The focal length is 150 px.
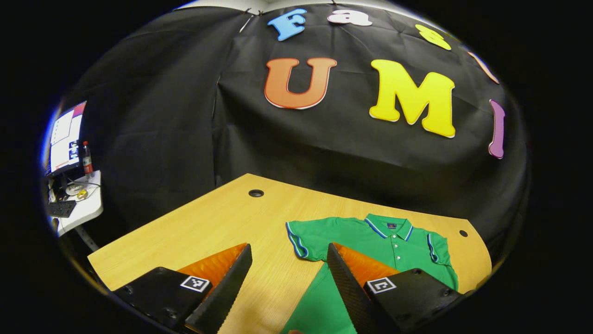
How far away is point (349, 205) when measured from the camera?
450 millimetres

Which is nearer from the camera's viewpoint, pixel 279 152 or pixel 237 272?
pixel 237 272

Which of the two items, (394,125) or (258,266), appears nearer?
(258,266)

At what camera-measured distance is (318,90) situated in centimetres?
49.6

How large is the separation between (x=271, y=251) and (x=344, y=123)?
50.3 centimetres

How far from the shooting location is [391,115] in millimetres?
419

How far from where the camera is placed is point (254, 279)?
0.185 m

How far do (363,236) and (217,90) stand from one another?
3.081 ft

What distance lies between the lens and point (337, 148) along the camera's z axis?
1.735ft

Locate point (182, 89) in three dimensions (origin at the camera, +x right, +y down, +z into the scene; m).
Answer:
(-0.577, -0.467, 0.488)

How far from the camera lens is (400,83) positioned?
0.357 metres

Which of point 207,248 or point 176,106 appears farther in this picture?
point 176,106

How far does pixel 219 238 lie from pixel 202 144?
62.7 centimetres

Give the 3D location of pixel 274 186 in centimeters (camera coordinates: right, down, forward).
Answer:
(-7.8, 7.5, 55.6)

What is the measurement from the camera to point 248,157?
704 mm

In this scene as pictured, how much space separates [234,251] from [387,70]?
2.275 ft

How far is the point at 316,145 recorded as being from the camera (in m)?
0.553

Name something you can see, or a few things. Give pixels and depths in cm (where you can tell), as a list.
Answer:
- side desk (80, 205)
- green polo shirt (371, 238): 28.8 cm
- wooden table (208, 227): 30.0 cm
